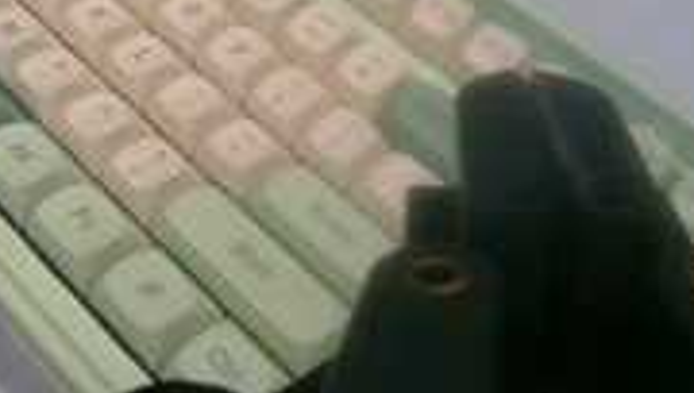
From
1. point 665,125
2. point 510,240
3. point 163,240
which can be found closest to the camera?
point 510,240

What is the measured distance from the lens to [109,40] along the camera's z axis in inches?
8.63

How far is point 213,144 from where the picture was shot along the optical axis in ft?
0.656

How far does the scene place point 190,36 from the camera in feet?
0.721

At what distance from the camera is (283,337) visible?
174 mm

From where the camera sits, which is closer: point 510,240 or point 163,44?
point 510,240

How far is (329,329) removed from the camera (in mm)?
175

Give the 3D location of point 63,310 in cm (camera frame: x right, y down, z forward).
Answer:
(-5.7, 2.3, 18.4)

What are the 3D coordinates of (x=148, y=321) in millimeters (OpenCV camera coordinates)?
(-38, 24, 175)

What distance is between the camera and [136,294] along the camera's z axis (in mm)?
179

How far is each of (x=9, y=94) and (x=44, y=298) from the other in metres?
0.058

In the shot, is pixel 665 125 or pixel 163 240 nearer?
pixel 163 240

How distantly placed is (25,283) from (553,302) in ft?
0.456

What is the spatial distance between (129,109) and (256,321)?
6.4cm

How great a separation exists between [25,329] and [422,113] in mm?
98

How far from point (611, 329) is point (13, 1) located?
197 millimetres

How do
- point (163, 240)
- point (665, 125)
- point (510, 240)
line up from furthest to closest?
point (665, 125) → point (163, 240) → point (510, 240)

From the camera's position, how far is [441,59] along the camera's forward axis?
0.218 m

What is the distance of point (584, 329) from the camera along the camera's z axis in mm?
77

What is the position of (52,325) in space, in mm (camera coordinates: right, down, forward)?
(-59, 26, 184)

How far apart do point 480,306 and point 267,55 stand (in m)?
0.157

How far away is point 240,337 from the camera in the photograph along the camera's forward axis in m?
0.175
